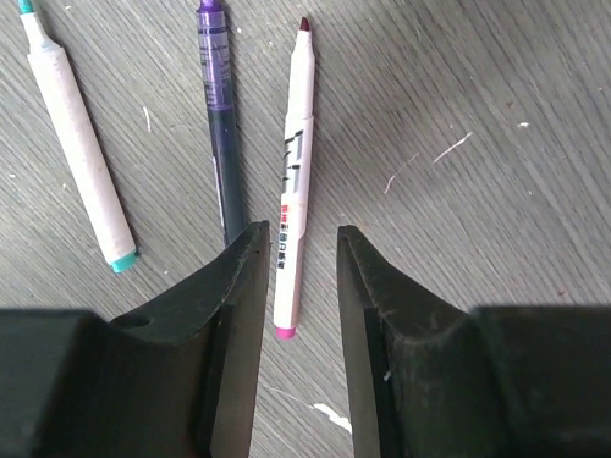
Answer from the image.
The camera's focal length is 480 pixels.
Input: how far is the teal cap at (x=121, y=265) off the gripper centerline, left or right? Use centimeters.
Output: left by 7.7
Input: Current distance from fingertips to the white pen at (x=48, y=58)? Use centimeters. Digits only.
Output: 11.1
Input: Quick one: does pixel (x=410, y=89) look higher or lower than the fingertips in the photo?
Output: Higher
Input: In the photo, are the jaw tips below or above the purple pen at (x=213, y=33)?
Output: Below
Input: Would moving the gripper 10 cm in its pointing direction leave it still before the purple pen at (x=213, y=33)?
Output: No
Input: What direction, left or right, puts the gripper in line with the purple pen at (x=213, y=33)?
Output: left
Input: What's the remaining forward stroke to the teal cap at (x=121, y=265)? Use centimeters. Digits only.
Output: 1.8
